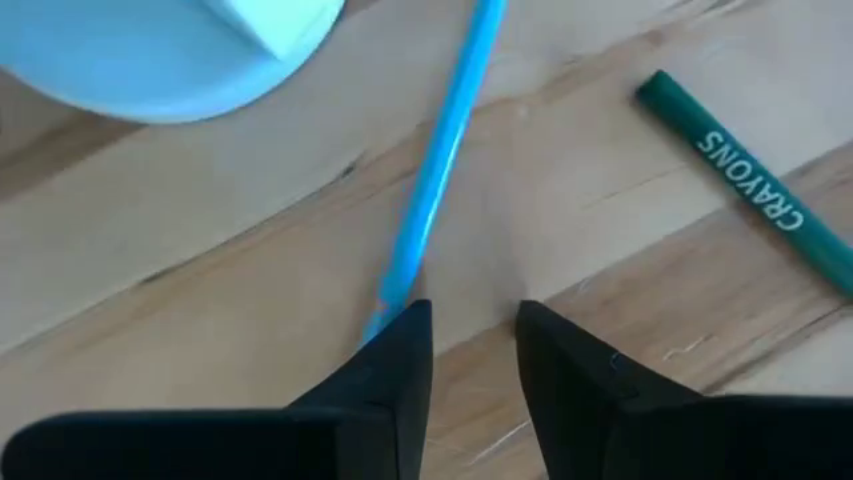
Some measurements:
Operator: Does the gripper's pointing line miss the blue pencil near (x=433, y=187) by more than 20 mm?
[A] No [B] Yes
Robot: B
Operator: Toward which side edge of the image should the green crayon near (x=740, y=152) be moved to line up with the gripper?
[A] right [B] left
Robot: B
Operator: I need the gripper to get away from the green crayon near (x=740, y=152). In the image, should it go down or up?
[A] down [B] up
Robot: A
